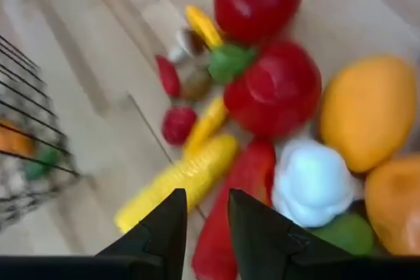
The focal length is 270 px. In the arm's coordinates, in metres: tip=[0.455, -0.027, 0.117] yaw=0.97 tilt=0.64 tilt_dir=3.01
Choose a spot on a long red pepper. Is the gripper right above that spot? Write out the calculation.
Long red pepper: at (216, 238)
Spot straight below the gripper: (243, 204)
Gap right in the picture ≈ -0.017 m
Gap up in the picture ≈ -0.024 m
Picture right, in the arm's axes = (cos(yaw), sin(yaw)) = (cos(0.97), sin(0.97)) = (0.565, 0.825)
Picture up, in the arm's axes = (-sin(yaw), cos(yaw)) = (-0.825, 0.565)
Move = gap right × picture right + gap up × picture up = -0.017 × (0.565, 0.825) + (-0.024) × (-0.825, 0.565) = (0.010, -0.028) m
New position = tip + move = (0.455, -0.027) + (0.010, -0.028) = (0.465, -0.055) m
Distance to move = √(0.010² + (-0.028)²) = 0.030 m
Lined up (within 0.02 m)? 0.030 ≥ 0.02, so no
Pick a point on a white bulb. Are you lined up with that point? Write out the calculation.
White bulb: at (313, 181)
Spot straight below the gripper: (243, 204)
Gap right in the picture ≈ 0.048 m
Gap up in the picture ≈ 0.013 m
Picture right, in the arm's axes = (cos(yaw), sin(yaw)) = (cos(0.97), sin(0.97)) = (0.565, 0.825)
Picture up, in the arm's axes = (-sin(yaw), cos(yaw)) = (-0.825, 0.565)
Move = gap right × picture right + gap up × picture up = 0.048 × (0.565, 0.825) + 0.013 × (-0.825, 0.565) = (0.016, 0.047) m
New position = tip + move = (0.455, -0.027) + (0.016, 0.047) = (0.471, 0.020) m
Distance to move = √(0.016² + 0.047²) = 0.050 m
Lined up (within 0.02 m)? 0.050 ≥ 0.02, so no
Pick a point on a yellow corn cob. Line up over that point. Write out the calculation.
Yellow corn cob: at (180, 174)
Spot straight below the gripper: (243, 204)
Gap right in the picture ≈ -0.044 m
Gap up in the picture ≈ 0.023 m
Picture right, in the arm's axes = (cos(yaw), sin(yaw)) = (cos(0.97), sin(0.97)) = (0.565, 0.825)
Picture up, in the arm's axes = (-sin(yaw), cos(yaw)) = (-0.825, 0.565)
Move = gap right × picture right + gap up × picture up = -0.044 × (0.565, 0.825) + 0.023 × (-0.825, 0.565) = (-0.044, -0.023) m
New position = tip + move = (0.455, -0.027) + (-0.044, -0.023) = (0.411, -0.050) m
Distance to move = √((-0.044)² + (-0.023)²) = 0.050 m
Lined up before the move (within 0.02 m)? 0.050 ≥ 0.02, so no
